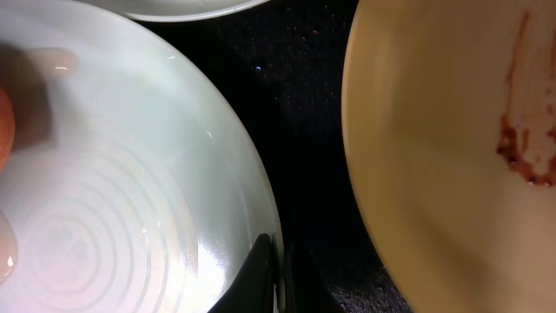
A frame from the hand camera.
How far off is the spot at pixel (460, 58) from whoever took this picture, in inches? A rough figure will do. 3 inches.
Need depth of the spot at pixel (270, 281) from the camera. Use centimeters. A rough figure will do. 8 centimeters.
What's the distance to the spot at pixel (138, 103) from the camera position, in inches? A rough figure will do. 4 inches.
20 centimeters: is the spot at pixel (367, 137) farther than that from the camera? No.
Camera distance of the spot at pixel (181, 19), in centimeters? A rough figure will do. 10 centimeters.
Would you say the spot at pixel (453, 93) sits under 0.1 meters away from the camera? Yes.
